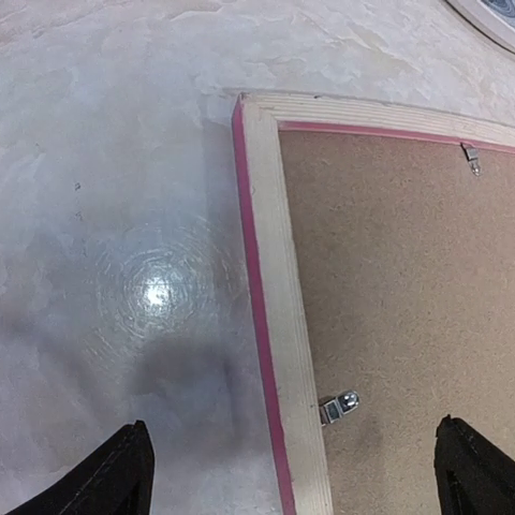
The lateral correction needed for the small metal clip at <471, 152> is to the right.
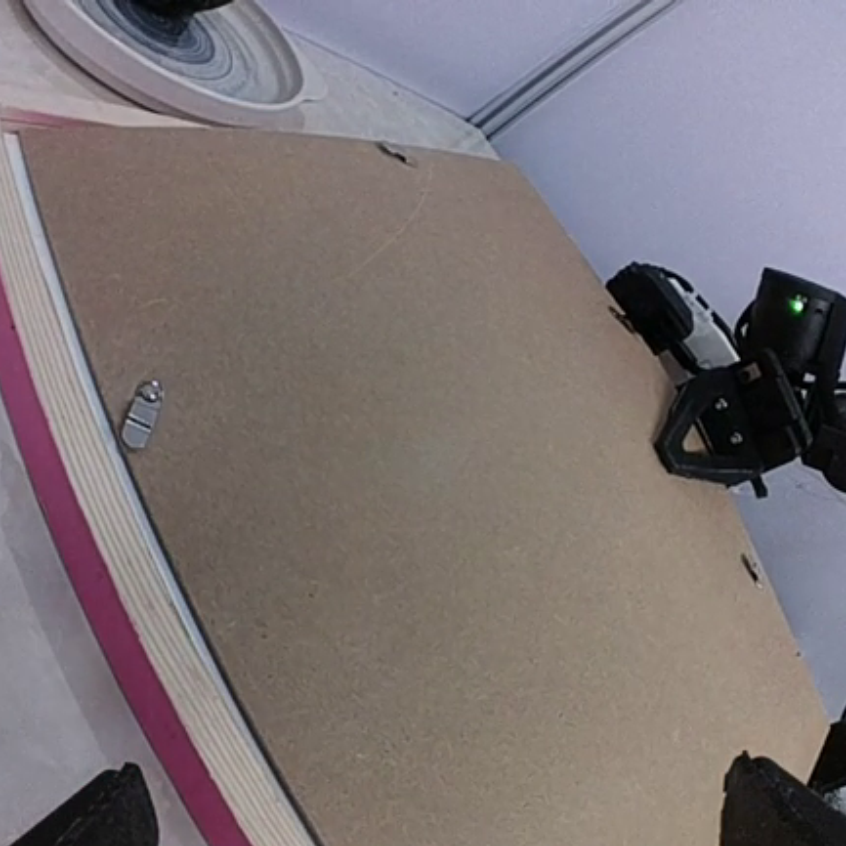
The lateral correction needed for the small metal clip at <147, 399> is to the left.
